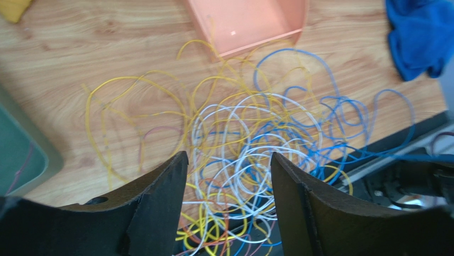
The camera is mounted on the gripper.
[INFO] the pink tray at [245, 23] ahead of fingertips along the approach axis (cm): 28.7
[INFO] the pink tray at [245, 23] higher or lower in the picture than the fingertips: higher
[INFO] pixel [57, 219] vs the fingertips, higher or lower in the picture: lower
